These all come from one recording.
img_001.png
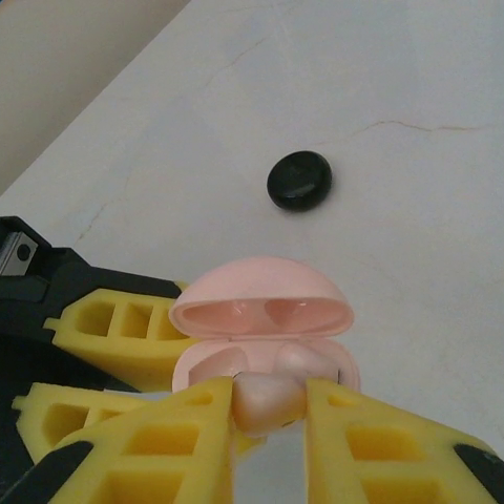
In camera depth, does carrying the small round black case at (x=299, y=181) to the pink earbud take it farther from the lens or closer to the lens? Closer
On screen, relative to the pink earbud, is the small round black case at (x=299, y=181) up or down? Up
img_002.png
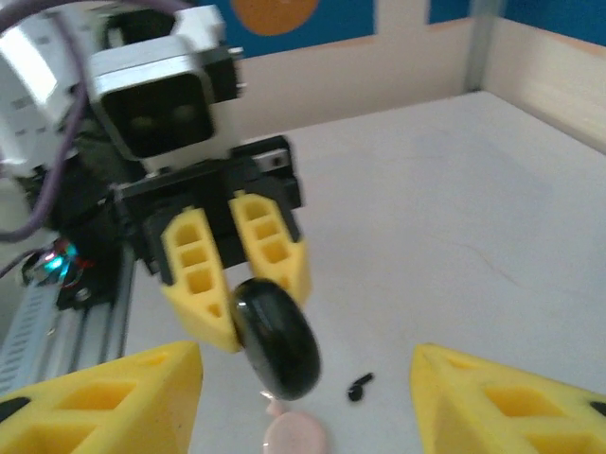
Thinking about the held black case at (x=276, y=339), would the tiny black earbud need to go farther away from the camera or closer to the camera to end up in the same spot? Closer
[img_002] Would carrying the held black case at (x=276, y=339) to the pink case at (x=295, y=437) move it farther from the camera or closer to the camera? Farther
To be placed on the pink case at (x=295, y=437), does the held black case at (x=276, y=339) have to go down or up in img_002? Down
